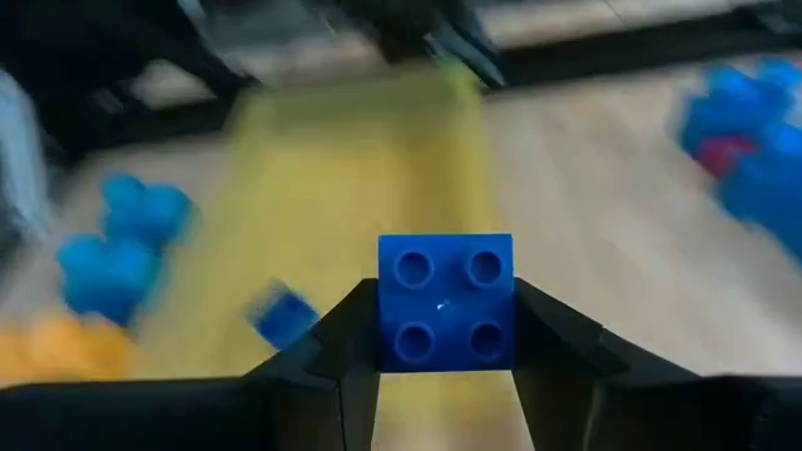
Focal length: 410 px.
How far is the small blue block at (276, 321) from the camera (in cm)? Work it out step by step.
True size ≈ 3.3 cm
Edge pixels: (262, 336), (301, 297)
Size in the image = √((301 − 262)² + (336 − 297)²) = 55 px
Depth = focal length × true size / size in the image = 410 × 3.3 / 55 = 24.6 cm
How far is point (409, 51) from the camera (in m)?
0.36
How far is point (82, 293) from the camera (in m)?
0.27
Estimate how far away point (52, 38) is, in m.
0.37
